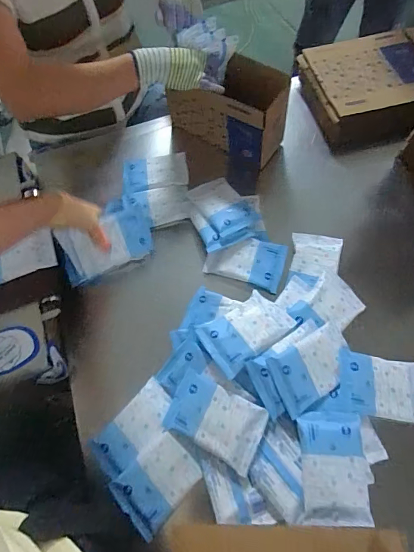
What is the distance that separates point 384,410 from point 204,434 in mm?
261

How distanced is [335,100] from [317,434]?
61.2cm

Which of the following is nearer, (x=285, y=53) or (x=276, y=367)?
(x=276, y=367)

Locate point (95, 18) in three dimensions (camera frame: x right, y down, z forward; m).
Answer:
(-0.214, -0.493, 0.661)

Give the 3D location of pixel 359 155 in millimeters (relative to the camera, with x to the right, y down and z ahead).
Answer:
(330, -264, 809)

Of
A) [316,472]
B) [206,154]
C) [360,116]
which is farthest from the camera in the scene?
[206,154]

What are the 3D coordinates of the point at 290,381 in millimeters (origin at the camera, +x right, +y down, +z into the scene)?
(119, 143, 586)

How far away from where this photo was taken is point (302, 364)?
0.590 meters

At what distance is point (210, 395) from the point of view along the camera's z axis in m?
0.595

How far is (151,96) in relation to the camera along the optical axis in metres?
0.906

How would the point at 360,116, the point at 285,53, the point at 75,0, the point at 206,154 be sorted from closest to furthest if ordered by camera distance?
the point at 75,0
the point at 360,116
the point at 206,154
the point at 285,53

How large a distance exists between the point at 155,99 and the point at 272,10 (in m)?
1.033

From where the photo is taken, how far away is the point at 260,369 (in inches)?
23.29

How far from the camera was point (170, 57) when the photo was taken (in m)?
0.611

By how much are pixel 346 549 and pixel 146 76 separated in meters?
0.689

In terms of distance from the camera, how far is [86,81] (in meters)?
0.617

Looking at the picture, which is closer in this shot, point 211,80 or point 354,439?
point 354,439

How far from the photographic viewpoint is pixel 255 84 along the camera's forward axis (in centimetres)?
63.4

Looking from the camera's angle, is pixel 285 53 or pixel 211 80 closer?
pixel 211 80

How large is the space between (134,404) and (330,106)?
67.0cm

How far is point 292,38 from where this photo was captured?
1.641 metres

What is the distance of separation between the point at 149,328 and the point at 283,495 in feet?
1.228

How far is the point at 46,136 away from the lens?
0.853 m
